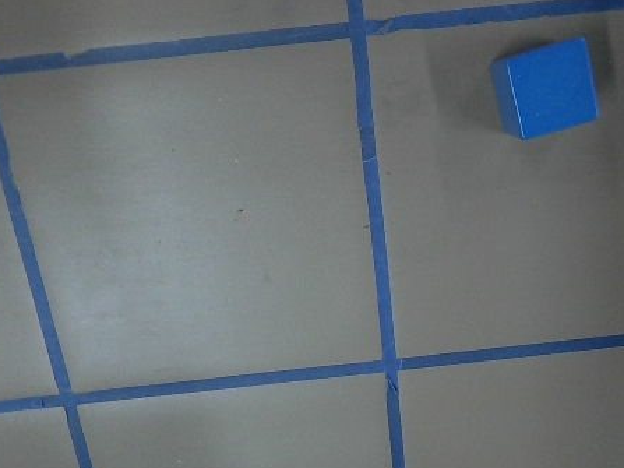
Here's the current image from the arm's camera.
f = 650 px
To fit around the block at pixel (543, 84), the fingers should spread 60 mm.
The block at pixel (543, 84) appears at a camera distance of 390 mm.
